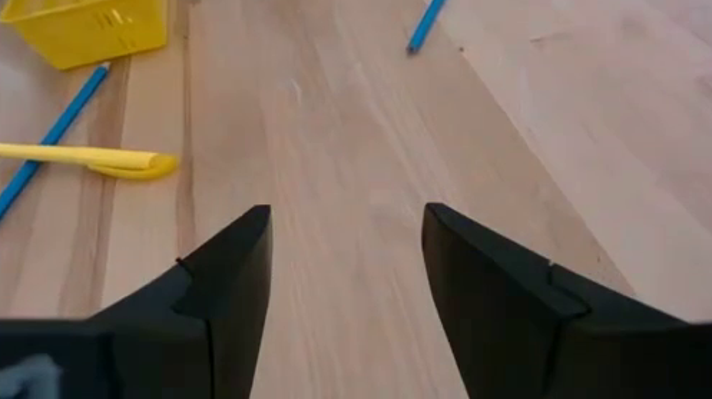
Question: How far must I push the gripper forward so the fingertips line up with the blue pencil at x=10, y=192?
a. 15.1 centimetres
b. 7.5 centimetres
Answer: a. 15.1 centimetres

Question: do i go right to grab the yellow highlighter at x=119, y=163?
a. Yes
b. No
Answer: b. No

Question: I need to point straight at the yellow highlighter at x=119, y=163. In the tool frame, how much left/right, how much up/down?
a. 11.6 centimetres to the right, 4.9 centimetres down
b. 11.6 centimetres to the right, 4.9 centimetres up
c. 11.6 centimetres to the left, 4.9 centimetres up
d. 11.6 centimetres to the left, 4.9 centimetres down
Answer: d. 11.6 centimetres to the left, 4.9 centimetres down

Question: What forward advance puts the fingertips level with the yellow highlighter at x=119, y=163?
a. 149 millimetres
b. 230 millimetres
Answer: a. 149 millimetres

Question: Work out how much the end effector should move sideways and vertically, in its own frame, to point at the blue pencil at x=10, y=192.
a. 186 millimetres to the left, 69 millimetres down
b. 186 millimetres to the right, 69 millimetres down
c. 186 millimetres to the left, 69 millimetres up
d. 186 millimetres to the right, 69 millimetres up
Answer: a. 186 millimetres to the left, 69 millimetres down

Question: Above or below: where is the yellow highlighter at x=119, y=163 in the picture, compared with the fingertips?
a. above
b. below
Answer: a. above

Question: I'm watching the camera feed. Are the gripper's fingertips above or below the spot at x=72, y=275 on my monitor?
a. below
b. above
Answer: b. above

